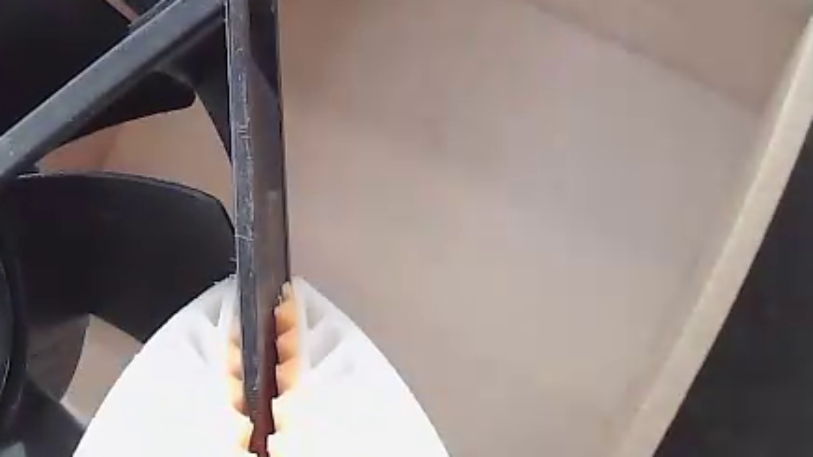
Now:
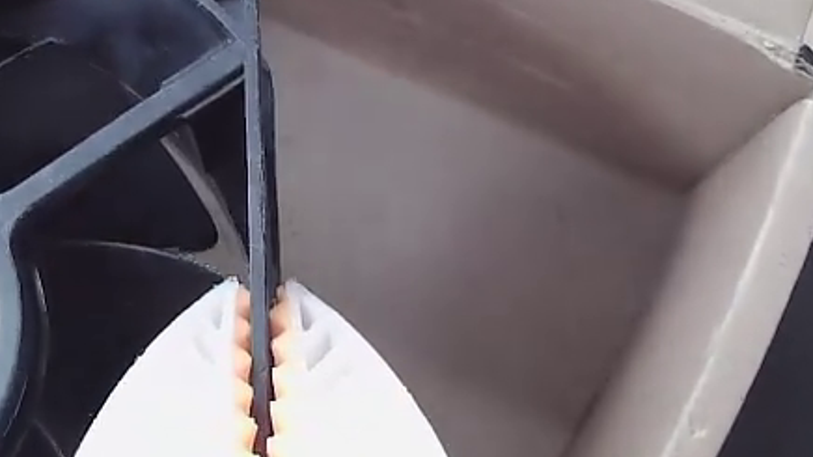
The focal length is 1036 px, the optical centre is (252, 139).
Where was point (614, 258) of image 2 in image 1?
[715, 155]
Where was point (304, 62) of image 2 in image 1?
[496, 12]
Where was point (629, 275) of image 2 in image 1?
[726, 167]
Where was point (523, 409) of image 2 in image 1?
[653, 263]
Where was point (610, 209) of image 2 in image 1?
[712, 120]
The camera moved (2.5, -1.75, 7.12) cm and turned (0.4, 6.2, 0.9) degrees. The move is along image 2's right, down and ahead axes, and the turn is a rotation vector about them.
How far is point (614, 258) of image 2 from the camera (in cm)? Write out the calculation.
Same point in image 1: (715, 155)
Lens distortion: too large to triangulate
Depth by eye ≈ 17.6 cm
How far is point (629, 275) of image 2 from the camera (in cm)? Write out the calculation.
Same point in image 1: (726, 167)
Lens distortion: too large to triangulate
Depth by eye ≈ 17.5 cm
